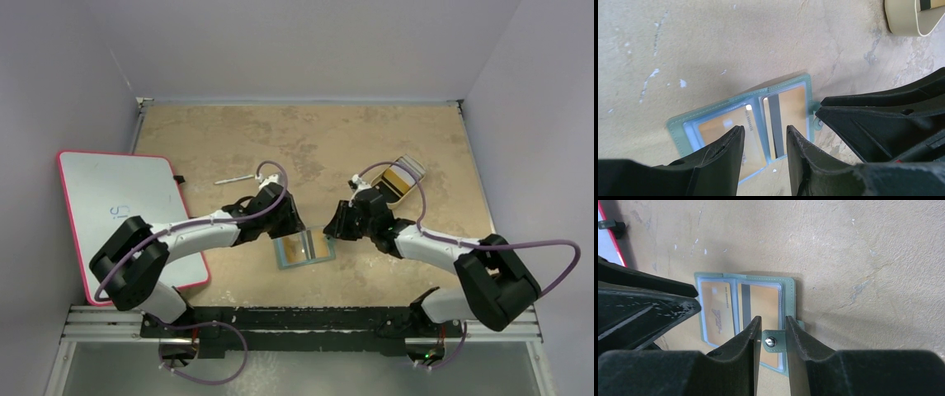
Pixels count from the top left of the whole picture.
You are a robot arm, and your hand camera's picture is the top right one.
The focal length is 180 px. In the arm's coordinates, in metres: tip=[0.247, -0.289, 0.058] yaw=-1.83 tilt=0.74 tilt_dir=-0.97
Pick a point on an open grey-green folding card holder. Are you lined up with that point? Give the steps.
Open grey-green folding card holder: at (755, 107)
Where the gripper would land if lowered vertically: (743, 111)
Offset right in the picture ≈ 0.015 m
Offset up in the picture ≈ 0.002 m
Picture right, in the arm's axes = (cos(yaw), sin(yaw)) = (cos(-1.83), sin(-1.83)) = (-0.256, -0.967)
Picture up, in the arm's axes = (-sin(yaw), cos(yaw)) = (0.967, -0.256)
Move = offset right · picture right + offset up · picture up = 0.015 · (-0.256, -0.967) + 0.002 · (0.967, -0.256) = (-0.002, -0.015) m
Target = tip + move = (0.247, -0.289) + (-0.002, -0.015) = (0.245, -0.304) m
Length of the move = √((-0.002)² + (-0.015)²) = 0.015 m
Lined up (within 0.02 m)? 0.015 < 0.02, so yes
